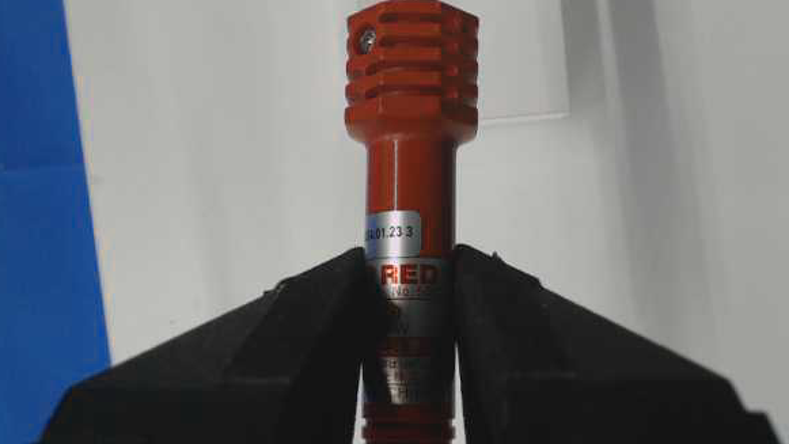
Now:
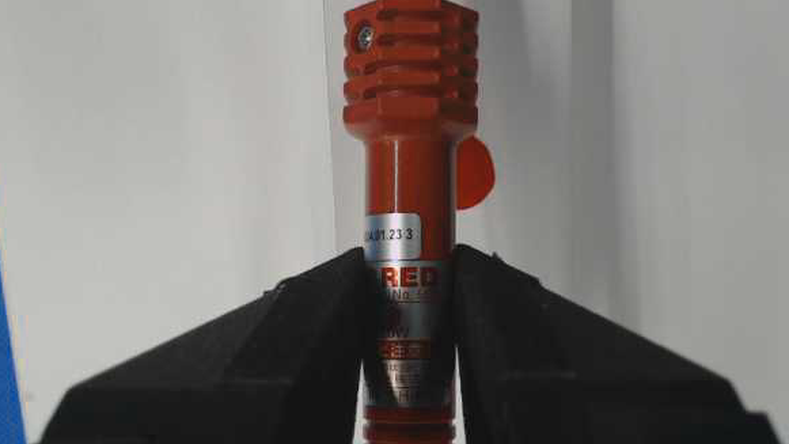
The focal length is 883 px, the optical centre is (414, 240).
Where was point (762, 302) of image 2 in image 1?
[736, 74]
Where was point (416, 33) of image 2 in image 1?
moved
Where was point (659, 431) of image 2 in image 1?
on the gripper
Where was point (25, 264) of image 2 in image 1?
[92, 68]
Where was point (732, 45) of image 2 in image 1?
out of view
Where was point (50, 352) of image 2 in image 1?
[114, 145]
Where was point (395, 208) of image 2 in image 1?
moved
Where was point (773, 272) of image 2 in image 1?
[743, 47]
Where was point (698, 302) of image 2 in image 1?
[679, 76]
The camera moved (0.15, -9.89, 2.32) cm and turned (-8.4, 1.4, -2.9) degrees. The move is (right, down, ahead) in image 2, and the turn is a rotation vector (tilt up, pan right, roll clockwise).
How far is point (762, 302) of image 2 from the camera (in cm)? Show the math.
In image 1: (736, 74)
Lens distortion: small
Corrected for the turn = (736, 74) rotated by (8.4, -1.4, 2.9) degrees = (735, -46)
Shift in y = -46 - 302 = -348 px
Pixels from centre = -46 - 240 = -286 px
Depth = (focal length * move down - pixels from centre * move ahead) / shift = (883 * (-9.89) - (-286) * 2.32) / (-348) = (-8732.87 - (-663.52)) / (-348) = -8069.35 / (-348) = 23.2 cm
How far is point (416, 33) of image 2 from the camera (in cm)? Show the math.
In image 1: it moved, so can't triangulate
Depth: about 15.2 cm
